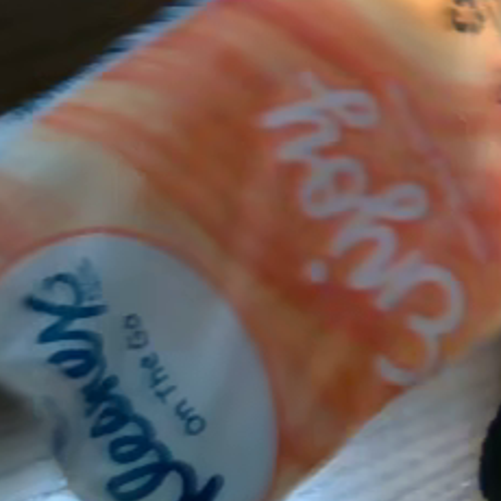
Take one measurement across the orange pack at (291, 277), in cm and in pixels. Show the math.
Actual span ~ 4.8 cm
Opposite edges: (135, 35), (377, 411)
Span in the image = sqrt((377 - 135)**2 + (411 - 35)**2) = 447 px
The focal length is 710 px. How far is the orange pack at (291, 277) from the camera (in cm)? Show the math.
Distance = focal length * actual span / span in the image = 710 * 4.8 / 447 = 7.6 cm
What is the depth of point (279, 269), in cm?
7.4
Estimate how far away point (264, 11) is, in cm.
7.4
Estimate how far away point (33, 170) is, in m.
0.07
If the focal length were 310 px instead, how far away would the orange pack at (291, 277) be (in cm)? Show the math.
Distance = focal length * actual span / span in the image = 310 * 4.8 / 447 = 3.3 cm
